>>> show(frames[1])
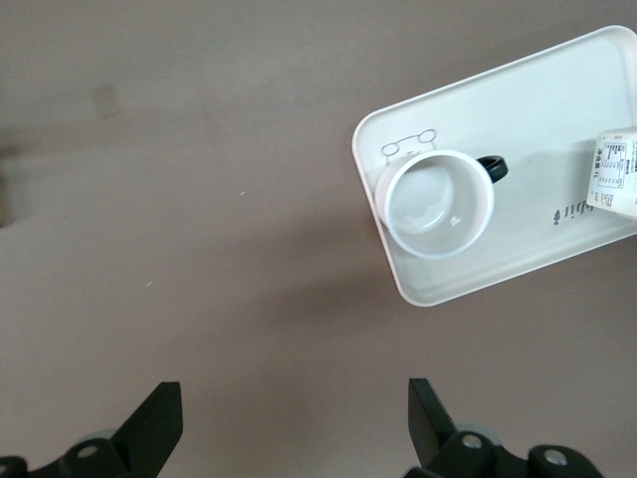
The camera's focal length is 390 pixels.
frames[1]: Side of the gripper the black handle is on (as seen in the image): right
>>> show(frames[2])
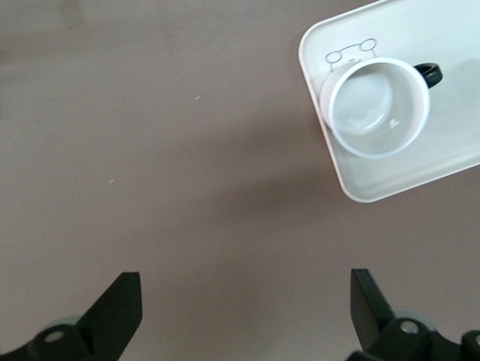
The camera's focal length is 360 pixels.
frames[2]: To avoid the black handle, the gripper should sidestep left.
